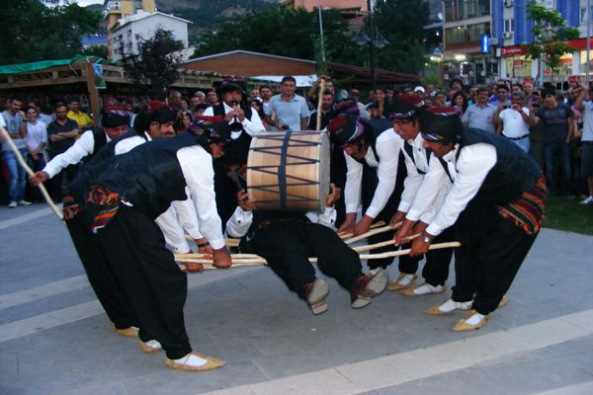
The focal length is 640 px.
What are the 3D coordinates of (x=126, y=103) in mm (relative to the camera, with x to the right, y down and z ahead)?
(-3984, -2206, 15055)

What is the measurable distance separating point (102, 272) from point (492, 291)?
2.92 metres

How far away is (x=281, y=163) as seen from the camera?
4746 mm

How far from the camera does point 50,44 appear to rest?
32312mm

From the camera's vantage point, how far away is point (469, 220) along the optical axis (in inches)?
192

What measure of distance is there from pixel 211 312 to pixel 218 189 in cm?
169

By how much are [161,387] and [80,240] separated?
1.36 meters

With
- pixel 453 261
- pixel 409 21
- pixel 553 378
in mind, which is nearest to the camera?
pixel 553 378

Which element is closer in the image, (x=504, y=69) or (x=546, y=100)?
(x=546, y=100)

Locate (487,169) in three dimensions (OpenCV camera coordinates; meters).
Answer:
(1.30, -0.19, 4.38)

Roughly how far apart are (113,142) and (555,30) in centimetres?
3169

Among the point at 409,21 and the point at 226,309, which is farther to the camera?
the point at 409,21

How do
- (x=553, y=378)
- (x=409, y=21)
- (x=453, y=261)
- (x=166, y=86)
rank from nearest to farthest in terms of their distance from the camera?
(x=553, y=378), (x=453, y=261), (x=166, y=86), (x=409, y=21)

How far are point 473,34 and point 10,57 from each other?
43.9 meters

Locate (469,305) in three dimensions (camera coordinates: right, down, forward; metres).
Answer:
(1.43, 0.89, 5.31)

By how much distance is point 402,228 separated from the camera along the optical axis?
16.6 feet

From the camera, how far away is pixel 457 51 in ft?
198

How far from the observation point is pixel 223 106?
7184 mm

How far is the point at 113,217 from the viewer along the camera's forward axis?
161 inches

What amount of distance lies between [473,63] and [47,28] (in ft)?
134

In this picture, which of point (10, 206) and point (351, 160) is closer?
point (351, 160)

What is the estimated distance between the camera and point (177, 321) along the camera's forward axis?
423 cm

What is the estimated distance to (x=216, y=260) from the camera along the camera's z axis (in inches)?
175
